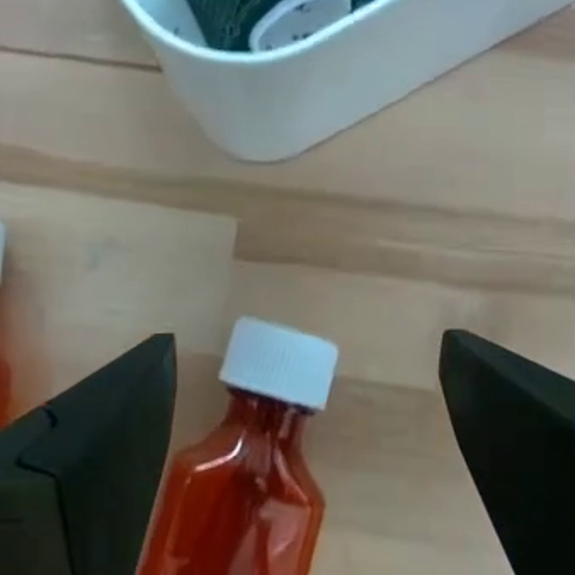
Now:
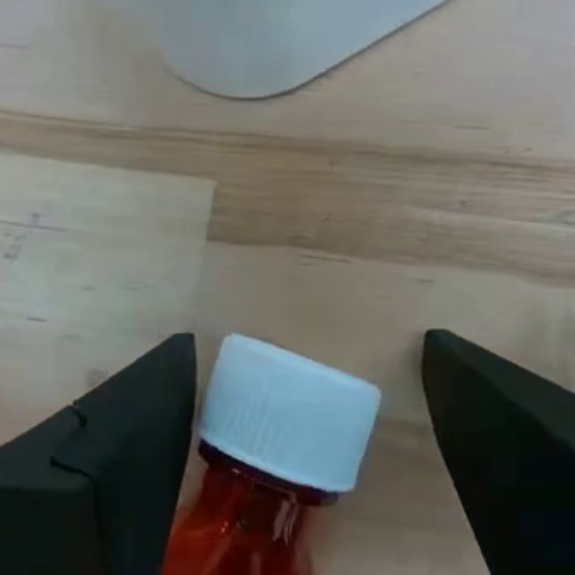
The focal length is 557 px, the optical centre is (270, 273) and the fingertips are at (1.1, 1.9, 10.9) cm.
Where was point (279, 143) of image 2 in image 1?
[283, 193]
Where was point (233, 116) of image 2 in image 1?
[252, 174]
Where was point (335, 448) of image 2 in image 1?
[312, 381]
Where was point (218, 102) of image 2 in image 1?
[241, 164]
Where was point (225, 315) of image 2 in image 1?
[245, 310]
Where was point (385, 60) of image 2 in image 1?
[359, 137]
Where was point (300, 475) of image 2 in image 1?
[291, 397]
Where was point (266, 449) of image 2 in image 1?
[266, 383]
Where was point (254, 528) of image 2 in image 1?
[265, 431]
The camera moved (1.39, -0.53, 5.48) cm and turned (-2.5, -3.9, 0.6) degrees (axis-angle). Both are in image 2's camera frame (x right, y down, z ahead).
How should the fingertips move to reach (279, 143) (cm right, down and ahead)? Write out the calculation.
Match in image 1: (283, 193)
Lens distortion: small
With the camera's turn undone = (283, 193) rotated by (2.5, 3.9, -0.6) degrees = (320, 167)
Parallax in x = 320 - 279 = 41 px
Pixels from centre = 320 - 270 = 50 px
Depth = (focal length * move right - pixels from centre * move ahead) / parallax = (557 * 1.39 - 50 * 5.48) / 41 = (774.23 - 274) / 41 = 500.23 / 41 = 12.2 cm
Right of the camera = (x - centre x) * depth / focal length = (279 - 270) * 12.2 / 557 = 0.2 cm
Down from the camera = (y - centre y) * depth / focal length = (143 - 273) * 12.2 / 557 = -2.8 cm
Offset = (right, down, depth) - fingertips = (0.2, -2.8, 12.2) - (1.1, 1.9, 10.9) = (-0.9, -4.7, 1.3) cm
Would the fingertips close on that exact spot? no
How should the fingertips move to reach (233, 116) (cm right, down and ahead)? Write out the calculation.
Match in image 1: (252, 174)
Lens distortion: small
With the camera's turn undone = (252, 174) rotated by (2.5, 3.9, -0.6) degrees = (289, 149)
Parallax in x = 289 - 233 = 56 px
Pixels from centre = 289 - 270 = 19 px
Depth = (focal length * move right - pixels from centre * move ahead) / parallax = (557 * 1.39 - 19 * 5.48) / 56 = (774.23 - 104.12) / 56 = 670.11 / 56 = 12.0 cm
Right of the camera = (x - centre x) * depth / focal length = (233 - 270) * 12.0 / 557 = -0.8 cm
Down from the camera = (y - centre y) * depth / focal length = (116 - 273) * 12.0 / 557 = -3.4 cm
Offset = (right, down, depth) - fingertips = (-0.8, -3.4, 12.0) - (1.1, 1.9, 10.9) = (-1.9, -5.3, 1.1) cm
Would the fingertips close on that exact spot? no
